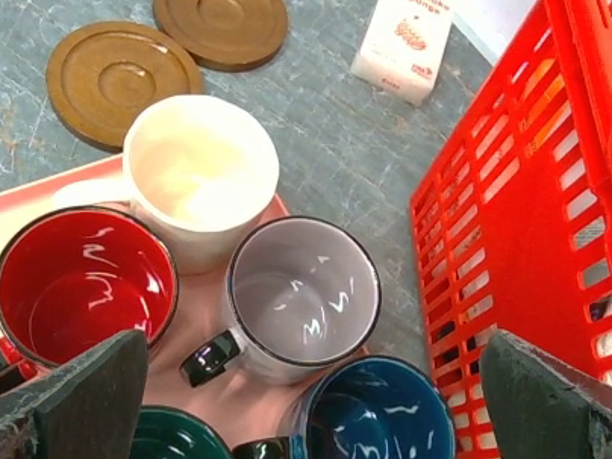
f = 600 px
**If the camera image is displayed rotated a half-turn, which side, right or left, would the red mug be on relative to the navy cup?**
Right.

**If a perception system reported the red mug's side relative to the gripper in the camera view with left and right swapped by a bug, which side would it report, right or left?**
Right.

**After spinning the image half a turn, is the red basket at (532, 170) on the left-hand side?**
Yes.

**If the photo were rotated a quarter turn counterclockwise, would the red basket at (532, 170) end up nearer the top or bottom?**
Top.

